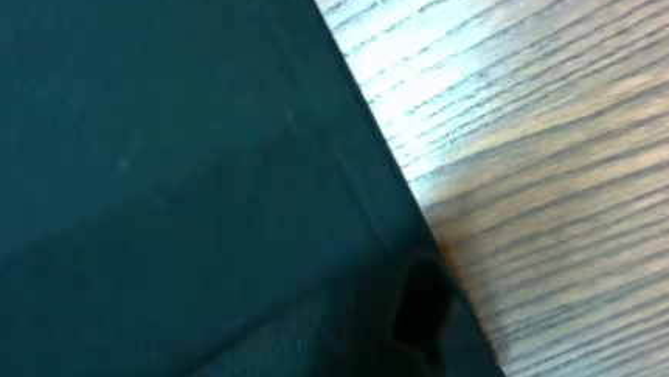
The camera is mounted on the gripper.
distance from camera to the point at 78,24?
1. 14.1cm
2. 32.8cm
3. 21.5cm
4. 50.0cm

3

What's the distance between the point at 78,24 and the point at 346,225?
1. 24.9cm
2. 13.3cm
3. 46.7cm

2

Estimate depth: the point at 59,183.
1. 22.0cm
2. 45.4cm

1

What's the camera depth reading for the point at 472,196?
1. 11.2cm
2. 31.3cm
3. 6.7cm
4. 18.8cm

4

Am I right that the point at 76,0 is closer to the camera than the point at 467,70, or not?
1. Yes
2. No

2

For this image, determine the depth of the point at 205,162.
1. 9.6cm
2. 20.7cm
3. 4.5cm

2

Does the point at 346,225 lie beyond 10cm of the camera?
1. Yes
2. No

1

